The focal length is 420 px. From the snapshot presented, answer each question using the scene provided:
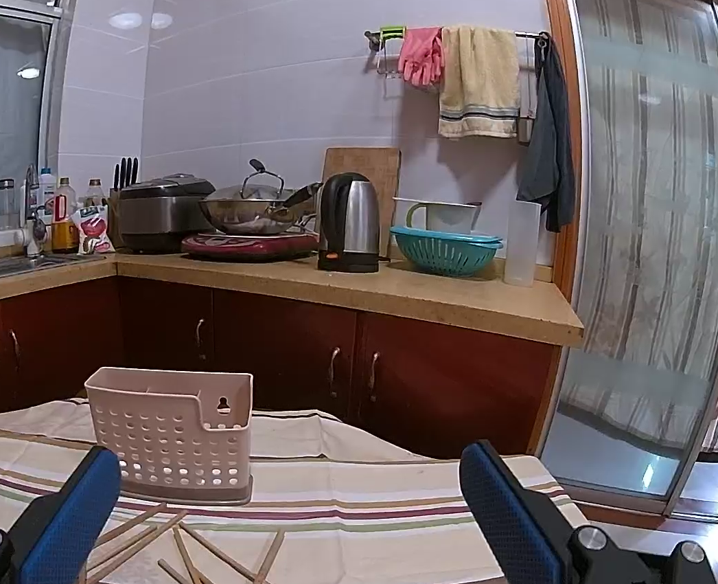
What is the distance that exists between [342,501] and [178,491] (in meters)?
0.193

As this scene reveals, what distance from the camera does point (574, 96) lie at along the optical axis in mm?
1005

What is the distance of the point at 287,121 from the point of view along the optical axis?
54.63 inches

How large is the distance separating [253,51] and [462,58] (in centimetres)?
80.6

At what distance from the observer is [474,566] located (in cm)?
35.7

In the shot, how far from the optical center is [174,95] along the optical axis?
154.8cm

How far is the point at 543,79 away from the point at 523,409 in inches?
34.81

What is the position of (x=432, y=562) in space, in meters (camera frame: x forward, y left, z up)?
(0.362, -0.087, -0.270)

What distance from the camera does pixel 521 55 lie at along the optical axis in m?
1.045

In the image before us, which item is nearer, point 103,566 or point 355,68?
point 103,566

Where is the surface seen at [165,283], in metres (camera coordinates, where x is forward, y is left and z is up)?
(0.968, 0.478, 0.028)

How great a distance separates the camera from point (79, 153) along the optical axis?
4.447 ft

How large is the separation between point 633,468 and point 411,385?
1203 millimetres

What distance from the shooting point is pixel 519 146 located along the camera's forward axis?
112.8 centimetres

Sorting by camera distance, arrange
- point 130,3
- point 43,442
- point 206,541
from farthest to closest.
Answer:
point 130,3 > point 43,442 > point 206,541

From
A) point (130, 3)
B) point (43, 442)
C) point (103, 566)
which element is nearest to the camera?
point (103, 566)

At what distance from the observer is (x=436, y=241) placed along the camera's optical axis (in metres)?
0.986

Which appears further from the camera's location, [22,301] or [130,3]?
[130,3]

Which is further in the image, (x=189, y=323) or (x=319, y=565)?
(x=189, y=323)

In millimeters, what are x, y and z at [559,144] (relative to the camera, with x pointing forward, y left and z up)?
(999, -551, 401)

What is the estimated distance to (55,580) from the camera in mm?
53

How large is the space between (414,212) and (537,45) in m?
0.651

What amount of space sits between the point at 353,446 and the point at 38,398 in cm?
79.7
